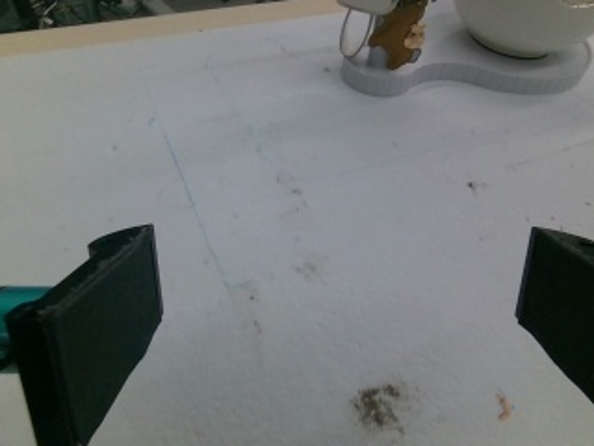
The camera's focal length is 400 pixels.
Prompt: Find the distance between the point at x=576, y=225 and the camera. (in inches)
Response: The distance between the lens and the point at x=576, y=225 is 9.7 inches.

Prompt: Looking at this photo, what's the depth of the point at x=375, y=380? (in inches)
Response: Measured from the camera, the point at x=375, y=380 is 7.0 inches away.

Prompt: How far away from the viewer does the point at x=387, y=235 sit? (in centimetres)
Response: From the lens, the point at x=387, y=235 is about 23.0 centimetres away.

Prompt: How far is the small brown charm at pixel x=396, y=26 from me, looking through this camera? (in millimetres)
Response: The range from the camera to the small brown charm at pixel x=396, y=26 is 288 millimetres.

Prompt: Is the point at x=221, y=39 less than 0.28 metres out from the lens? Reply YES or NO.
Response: NO

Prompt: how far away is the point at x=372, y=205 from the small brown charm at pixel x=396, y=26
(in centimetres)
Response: The straight-line distance between the small brown charm at pixel x=396, y=26 and the point at x=372, y=205 is 14.0 centimetres.

